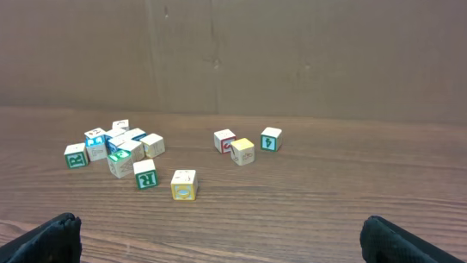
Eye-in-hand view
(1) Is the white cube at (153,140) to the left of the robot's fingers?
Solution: Yes.
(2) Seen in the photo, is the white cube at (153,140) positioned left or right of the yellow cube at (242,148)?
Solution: left
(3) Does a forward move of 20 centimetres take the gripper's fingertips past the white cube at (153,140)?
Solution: No.
